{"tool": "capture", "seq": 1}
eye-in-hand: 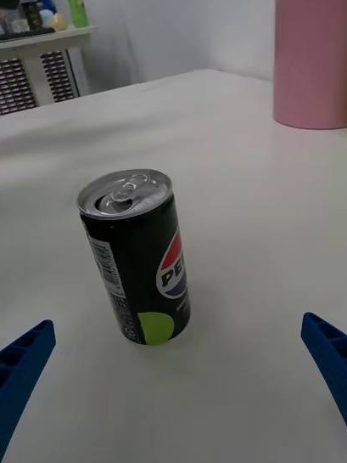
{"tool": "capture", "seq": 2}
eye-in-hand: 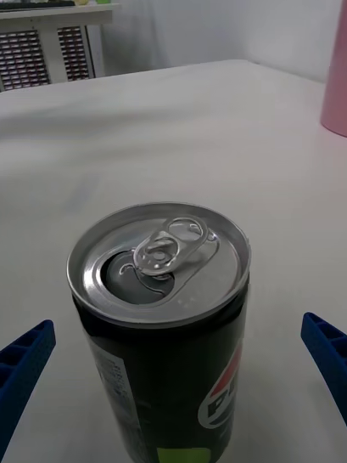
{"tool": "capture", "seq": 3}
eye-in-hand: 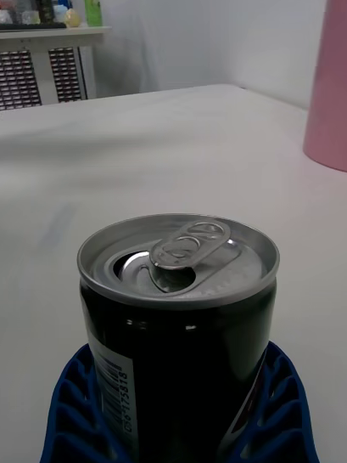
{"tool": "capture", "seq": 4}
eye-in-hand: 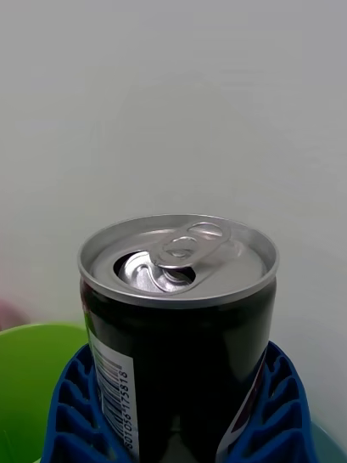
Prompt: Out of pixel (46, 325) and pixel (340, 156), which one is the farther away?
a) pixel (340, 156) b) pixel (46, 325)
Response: b

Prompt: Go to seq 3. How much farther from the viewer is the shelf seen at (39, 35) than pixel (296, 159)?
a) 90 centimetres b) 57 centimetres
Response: a

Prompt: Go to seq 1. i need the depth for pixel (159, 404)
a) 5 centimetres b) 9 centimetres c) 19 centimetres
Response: c

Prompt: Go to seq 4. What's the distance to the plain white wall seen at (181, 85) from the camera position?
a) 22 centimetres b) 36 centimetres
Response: a

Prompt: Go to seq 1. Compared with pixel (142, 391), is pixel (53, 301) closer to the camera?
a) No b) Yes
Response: a

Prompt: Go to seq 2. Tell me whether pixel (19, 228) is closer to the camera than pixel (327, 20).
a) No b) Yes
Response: b

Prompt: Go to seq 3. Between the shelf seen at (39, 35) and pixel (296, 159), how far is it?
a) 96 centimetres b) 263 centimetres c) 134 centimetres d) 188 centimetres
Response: c

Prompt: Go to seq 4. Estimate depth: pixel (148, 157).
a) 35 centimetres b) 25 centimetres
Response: b

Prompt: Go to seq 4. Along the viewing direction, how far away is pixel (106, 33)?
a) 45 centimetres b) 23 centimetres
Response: b

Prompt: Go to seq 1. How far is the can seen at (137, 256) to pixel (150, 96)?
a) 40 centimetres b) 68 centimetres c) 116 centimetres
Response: b

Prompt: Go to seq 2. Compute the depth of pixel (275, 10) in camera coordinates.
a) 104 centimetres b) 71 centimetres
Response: b

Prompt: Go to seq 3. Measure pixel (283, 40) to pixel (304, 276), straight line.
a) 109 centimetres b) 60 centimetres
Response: b

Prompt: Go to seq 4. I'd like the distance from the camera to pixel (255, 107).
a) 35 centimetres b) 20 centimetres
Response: b

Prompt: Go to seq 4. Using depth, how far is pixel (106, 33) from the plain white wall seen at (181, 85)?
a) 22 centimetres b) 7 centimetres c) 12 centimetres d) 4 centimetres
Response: b

